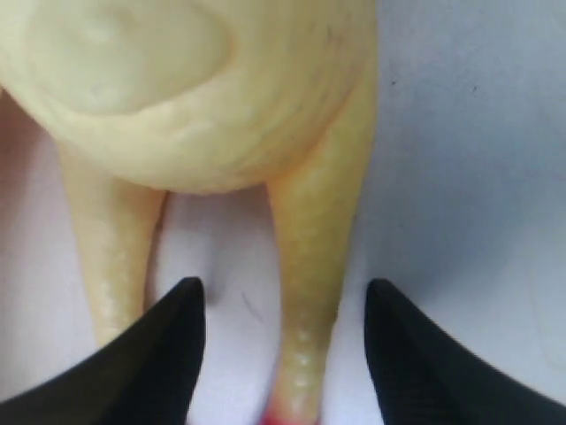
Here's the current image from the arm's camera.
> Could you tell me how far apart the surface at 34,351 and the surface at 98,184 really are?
Around 6.6 centimetres.
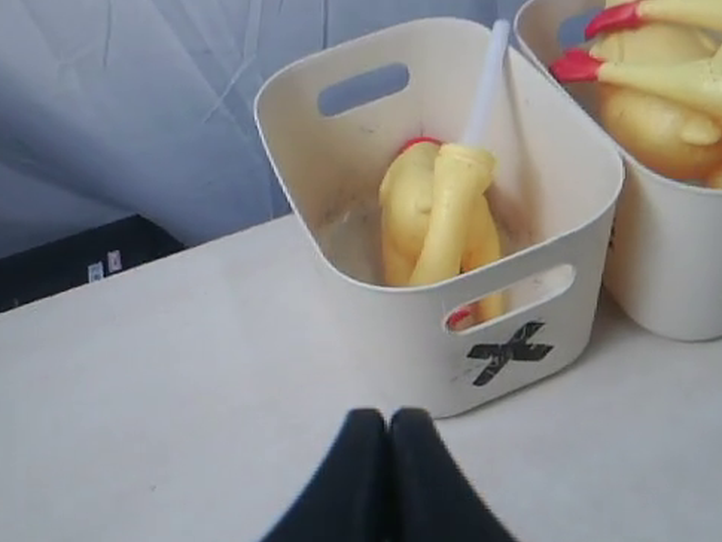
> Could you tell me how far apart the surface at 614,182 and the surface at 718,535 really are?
Around 20.2 centimetres.
